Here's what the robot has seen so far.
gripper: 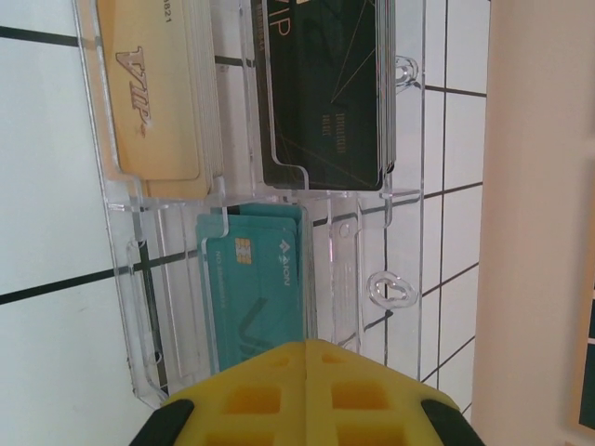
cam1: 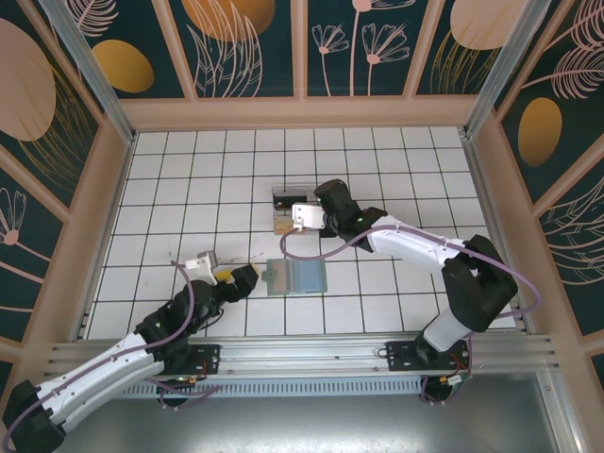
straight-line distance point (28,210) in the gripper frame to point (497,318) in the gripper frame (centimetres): 51
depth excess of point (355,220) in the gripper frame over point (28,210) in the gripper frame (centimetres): 14
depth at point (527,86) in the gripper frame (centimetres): 41
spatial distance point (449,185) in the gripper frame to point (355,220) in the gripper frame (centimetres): 15
